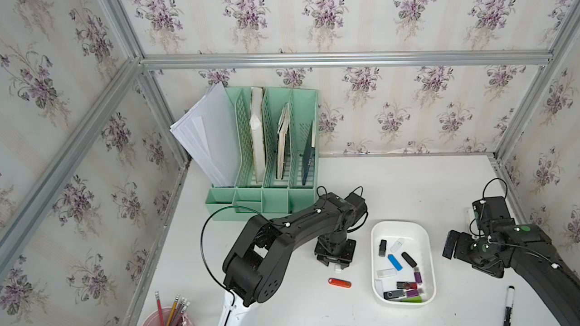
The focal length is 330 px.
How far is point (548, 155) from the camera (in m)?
1.036
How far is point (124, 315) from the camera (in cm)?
90.2
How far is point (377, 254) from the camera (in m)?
0.970
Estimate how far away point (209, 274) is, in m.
0.511
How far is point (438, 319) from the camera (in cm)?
86.1
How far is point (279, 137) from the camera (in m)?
1.010
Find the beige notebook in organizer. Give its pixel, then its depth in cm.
(282, 148), 104.3 cm
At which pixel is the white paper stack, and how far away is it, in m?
(208, 130), 0.965 m
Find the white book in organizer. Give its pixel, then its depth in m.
(256, 122), 0.940 m
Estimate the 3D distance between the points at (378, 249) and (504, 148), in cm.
65.8
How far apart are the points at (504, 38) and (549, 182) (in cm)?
45.9
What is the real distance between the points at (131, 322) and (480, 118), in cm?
125.1
